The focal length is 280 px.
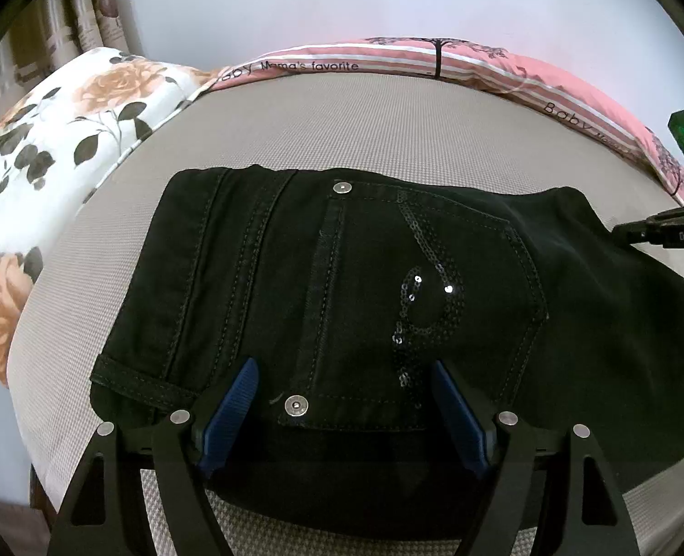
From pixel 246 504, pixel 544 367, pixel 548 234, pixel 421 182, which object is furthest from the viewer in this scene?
pixel 421 182

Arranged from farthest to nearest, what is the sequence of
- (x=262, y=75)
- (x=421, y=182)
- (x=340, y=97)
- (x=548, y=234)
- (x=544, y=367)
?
(x=262, y=75)
(x=340, y=97)
(x=421, y=182)
(x=548, y=234)
(x=544, y=367)

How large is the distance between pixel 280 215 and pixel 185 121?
1.104 ft

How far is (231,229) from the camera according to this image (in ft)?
0.42

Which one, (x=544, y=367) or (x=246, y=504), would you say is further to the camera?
(x=544, y=367)

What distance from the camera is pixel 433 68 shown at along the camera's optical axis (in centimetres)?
31.8

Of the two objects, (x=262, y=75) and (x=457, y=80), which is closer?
(x=457, y=80)

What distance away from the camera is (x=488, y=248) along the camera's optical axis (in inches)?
5.15

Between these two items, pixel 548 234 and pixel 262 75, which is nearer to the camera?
pixel 548 234

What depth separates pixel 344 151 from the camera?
0.23 m

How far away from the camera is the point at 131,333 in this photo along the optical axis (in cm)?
10.3

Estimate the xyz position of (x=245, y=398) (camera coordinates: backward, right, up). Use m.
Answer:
(-0.090, -0.035, -0.043)

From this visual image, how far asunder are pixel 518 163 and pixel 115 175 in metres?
0.47

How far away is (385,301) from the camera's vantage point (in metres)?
0.12

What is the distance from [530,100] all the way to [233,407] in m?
0.51

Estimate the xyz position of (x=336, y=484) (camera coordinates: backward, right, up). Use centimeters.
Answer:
(-8.8, -0.2, -8.1)

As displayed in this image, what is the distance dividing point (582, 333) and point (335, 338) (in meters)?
0.14

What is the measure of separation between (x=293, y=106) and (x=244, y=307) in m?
0.29

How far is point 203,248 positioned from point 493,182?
0.22 metres

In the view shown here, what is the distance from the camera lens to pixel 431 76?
13.24 inches

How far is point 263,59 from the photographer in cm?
35.6

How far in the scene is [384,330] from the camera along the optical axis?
113 mm

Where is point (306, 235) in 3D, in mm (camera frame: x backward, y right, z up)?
(-130, -17, 20)
